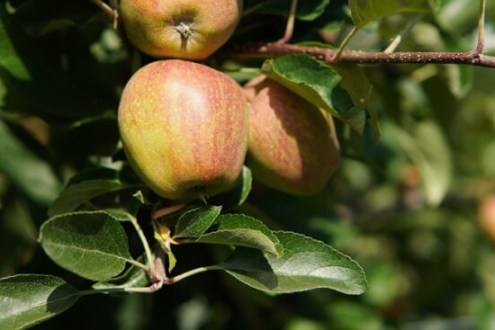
How far from the apple at 184,128 is the apple cluster at 202,99 (cm)?
Answer: ~1.9 cm.
How wide must the gripper open to fit around the apple at 184,128 (cm)?
Answer: ~6.8 cm.
What's the distance to the apple at 184,128 from the camera position (cm)?
Answer: ~56.9 cm.
